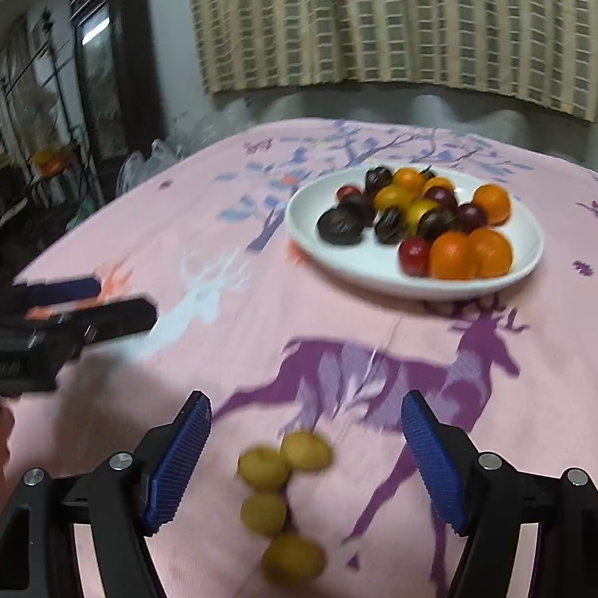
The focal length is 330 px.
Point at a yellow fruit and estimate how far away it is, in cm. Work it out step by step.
Pixel: (304, 449)
Endpoints: (280, 447), (332, 454)
Apparent span = √((332 − 280)² + (454 − 447)²) = 52 px
Real span ≈ 2.6 cm
Distance from the camera = focal length × real span / apparent span = 330 × 2.6 / 52 = 16.5 cm
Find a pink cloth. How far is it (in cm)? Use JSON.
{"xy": [194, 237], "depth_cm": 35.7}
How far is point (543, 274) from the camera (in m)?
0.253
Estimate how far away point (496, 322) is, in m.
0.220
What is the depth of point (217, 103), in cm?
121.9
